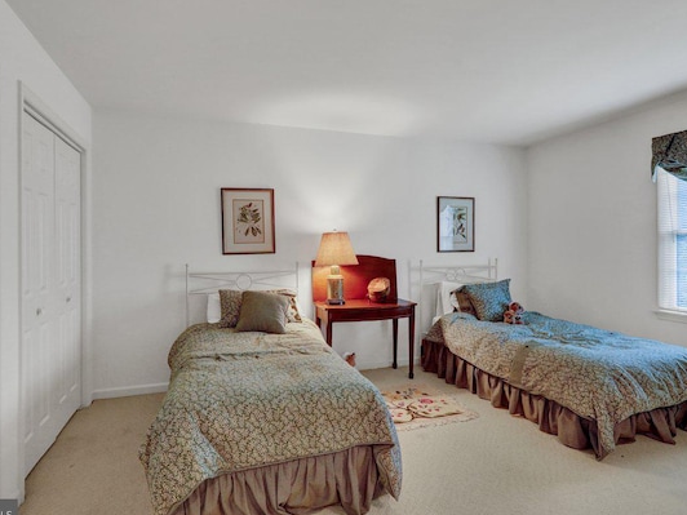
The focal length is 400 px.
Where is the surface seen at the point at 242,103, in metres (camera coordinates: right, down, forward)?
(-0.86, -1.30, 3.35)

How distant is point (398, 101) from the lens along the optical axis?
3328mm

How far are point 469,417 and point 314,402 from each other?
166 centimetres

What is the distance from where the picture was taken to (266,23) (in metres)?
2.17

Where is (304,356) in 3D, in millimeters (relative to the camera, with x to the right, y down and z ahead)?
(-258, 650, 2604)

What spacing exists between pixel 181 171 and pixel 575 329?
386 centimetres

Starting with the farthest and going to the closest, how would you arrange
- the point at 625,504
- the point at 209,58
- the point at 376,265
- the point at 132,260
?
the point at 376,265 > the point at 132,260 > the point at 209,58 > the point at 625,504

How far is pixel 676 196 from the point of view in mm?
3443

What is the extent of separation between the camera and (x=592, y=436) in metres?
2.54

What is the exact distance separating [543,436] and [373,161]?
9.73 ft

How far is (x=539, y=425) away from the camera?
2.94 metres

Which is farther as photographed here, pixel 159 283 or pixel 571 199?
pixel 571 199

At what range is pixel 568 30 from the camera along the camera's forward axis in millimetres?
2241

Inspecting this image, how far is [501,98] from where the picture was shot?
3306 millimetres

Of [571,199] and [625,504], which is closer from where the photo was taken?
[625,504]

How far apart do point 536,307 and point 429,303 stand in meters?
1.44

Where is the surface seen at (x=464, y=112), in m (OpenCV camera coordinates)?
(1.11, -1.33, 3.65)

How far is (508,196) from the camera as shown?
491cm

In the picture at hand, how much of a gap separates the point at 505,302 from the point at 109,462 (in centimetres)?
359

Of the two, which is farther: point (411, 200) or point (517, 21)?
point (411, 200)

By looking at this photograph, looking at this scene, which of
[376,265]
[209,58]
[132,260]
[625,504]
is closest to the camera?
[625,504]

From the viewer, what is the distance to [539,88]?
308 centimetres

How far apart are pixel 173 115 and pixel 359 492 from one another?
337 centimetres
